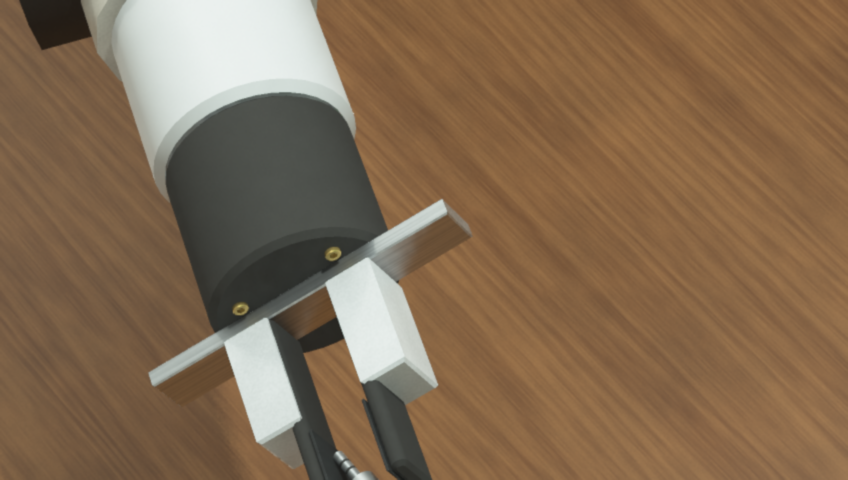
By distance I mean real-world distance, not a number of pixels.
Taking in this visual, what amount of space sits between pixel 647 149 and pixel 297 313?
0.32 meters

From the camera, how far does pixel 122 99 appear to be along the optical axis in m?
1.32

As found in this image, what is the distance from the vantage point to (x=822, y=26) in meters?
1.29

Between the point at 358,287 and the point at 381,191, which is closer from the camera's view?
the point at 358,287

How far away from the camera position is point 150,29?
1.03m

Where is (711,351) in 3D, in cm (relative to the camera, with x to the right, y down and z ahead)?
(10.9, 4.2, 122.5)

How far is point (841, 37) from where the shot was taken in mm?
1290

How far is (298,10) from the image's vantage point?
1036 mm

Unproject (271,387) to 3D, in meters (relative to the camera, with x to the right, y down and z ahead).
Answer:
(-0.046, 0.044, 0.971)

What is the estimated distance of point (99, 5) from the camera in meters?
1.05

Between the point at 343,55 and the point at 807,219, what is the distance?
0.21 m

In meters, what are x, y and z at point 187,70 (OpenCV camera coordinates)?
(-0.074, -0.053, 1.012)

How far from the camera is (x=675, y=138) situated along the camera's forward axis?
4.188 feet

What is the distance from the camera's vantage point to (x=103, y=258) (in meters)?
1.29

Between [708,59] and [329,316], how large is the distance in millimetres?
345

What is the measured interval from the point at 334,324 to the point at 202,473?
9.29 inches

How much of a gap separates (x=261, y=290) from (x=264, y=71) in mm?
72

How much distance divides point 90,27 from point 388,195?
9.53 inches

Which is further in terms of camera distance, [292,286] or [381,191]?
[381,191]

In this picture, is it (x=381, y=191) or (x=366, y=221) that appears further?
(x=381, y=191)

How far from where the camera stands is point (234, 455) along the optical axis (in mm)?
1231
